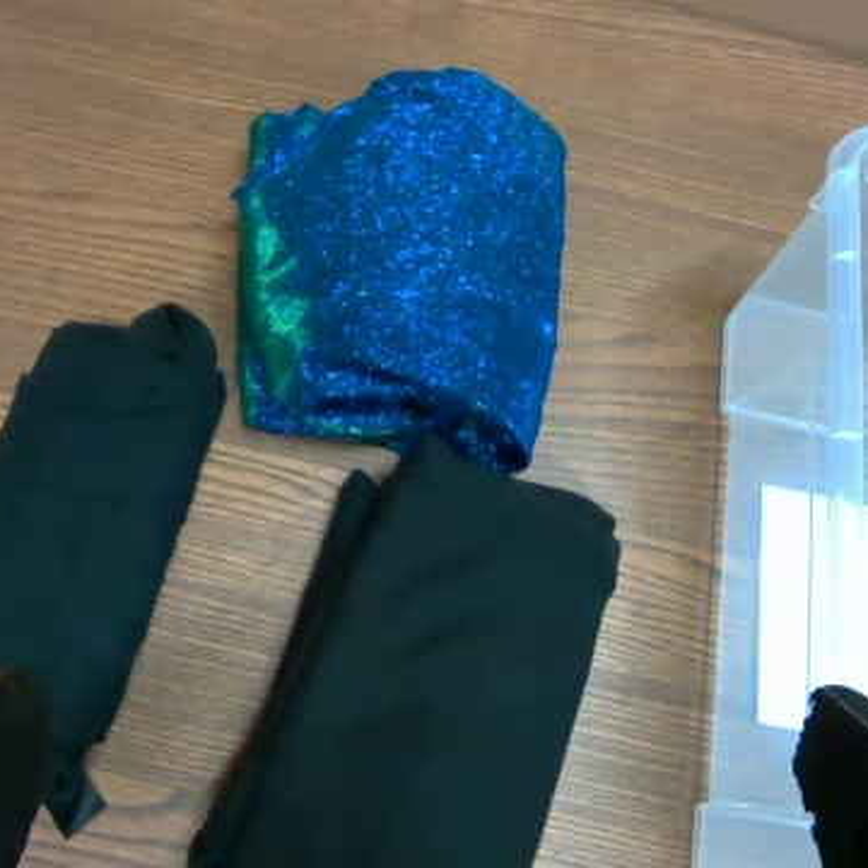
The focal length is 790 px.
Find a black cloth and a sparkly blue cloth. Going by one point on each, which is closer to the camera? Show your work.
Black cloth: at (396, 775), depth ≈ 31.5 cm
Sparkly blue cloth: at (401, 194), depth ≈ 37.8 cm
Comparison: 31.5 < 37.8
Answer: black cloth
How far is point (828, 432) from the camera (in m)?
0.300
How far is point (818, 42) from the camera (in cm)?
54.0
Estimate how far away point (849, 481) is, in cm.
29.0
